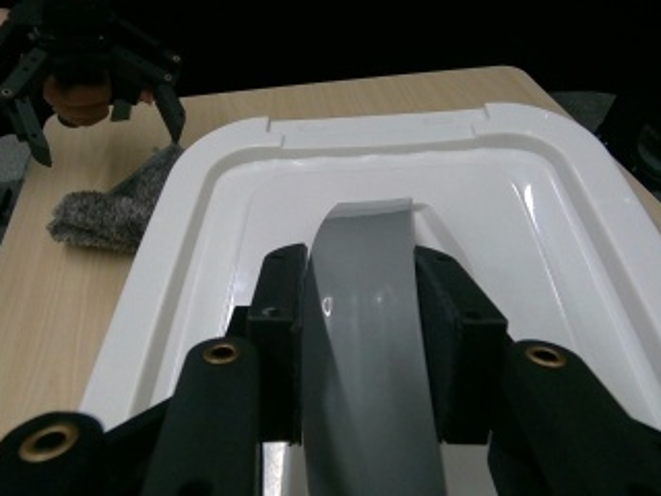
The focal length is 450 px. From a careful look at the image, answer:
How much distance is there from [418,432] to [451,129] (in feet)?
0.477

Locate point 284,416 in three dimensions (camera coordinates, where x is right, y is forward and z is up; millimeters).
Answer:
(-8, 74, -28)

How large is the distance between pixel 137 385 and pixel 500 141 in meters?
0.160

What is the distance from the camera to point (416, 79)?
58.5cm

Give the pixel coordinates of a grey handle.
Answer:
(368, 271)

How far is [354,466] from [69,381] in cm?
30.0

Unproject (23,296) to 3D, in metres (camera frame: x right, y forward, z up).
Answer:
(-0.244, 0.344, -0.039)

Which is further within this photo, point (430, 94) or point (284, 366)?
point (430, 94)

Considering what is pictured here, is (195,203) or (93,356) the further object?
(93,356)

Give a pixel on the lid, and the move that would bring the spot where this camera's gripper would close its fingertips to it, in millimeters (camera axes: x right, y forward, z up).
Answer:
(544, 207), offset (74, 55, 21)

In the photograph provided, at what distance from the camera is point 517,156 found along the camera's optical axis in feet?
0.603

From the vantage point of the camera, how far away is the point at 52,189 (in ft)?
1.410

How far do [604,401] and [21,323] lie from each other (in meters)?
0.383

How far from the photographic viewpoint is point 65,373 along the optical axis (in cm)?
30.3

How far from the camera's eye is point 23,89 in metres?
0.293

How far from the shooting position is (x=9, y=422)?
11.00 inches

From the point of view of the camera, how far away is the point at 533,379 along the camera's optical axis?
2.52 inches

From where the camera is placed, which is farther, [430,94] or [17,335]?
[430,94]

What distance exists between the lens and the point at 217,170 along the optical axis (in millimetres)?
179
